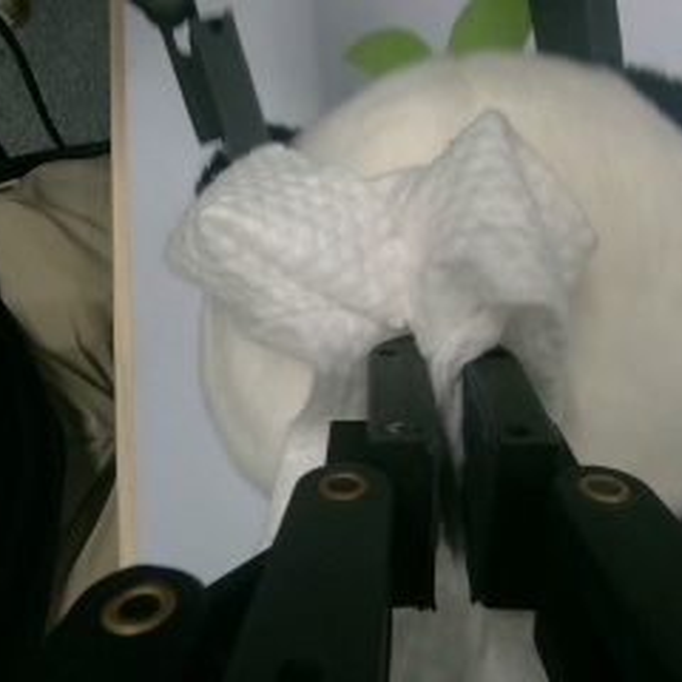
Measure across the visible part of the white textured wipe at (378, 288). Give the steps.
Real span ~ 5.9 cm
Edge pixels: (266, 342), (571, 197)
Apparent span = sqrt((571 - 266)**2 + (342 - 197)**2) = 338 px
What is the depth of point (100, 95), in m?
1.034
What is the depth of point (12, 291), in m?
0.347
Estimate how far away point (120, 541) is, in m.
0.237
